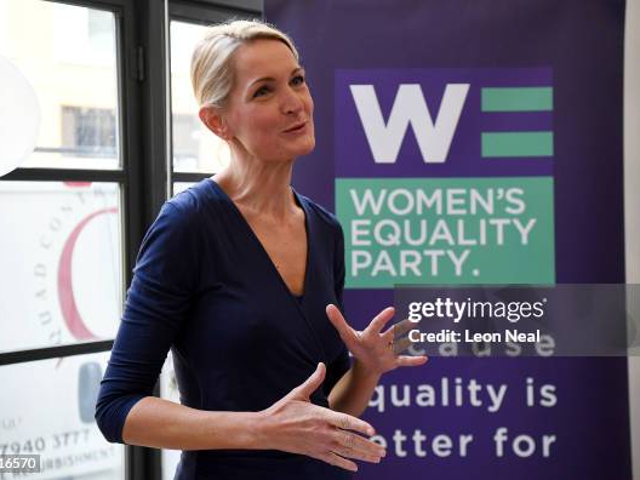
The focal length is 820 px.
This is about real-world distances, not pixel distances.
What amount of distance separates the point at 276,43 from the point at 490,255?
1339 millimetres

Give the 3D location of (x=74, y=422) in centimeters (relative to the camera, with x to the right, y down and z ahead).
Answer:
(-92, 68, 308)

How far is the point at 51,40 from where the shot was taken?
9.70ft

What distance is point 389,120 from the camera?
2518 millimetres

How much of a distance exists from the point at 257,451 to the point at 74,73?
7.05 feet

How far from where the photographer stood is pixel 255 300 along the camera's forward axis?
1.29 meters

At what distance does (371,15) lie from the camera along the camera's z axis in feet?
8.40

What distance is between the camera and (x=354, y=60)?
2.55 meters

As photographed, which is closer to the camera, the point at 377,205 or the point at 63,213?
the point at 377,205

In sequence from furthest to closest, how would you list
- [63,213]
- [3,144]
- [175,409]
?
[63,213] → [3,144] → [175,409]

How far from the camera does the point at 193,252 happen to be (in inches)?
49.7

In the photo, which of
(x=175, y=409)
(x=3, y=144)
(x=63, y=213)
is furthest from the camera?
(x=63, y=213)

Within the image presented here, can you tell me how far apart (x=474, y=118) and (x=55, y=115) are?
152cm

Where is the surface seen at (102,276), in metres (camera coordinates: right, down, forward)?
(-0.84, 0.14, 3.17)

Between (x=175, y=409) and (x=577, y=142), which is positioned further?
(x=577, y=142)

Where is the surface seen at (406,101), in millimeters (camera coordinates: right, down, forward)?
(265, -424, 2506)

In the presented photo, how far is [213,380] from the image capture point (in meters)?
1.28

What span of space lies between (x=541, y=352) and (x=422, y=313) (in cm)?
40

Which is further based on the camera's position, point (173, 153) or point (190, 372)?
point (173, 153)

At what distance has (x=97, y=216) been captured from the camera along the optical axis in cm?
312

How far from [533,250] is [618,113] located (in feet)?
1.65

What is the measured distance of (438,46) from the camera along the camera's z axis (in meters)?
2.55

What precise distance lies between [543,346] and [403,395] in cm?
46
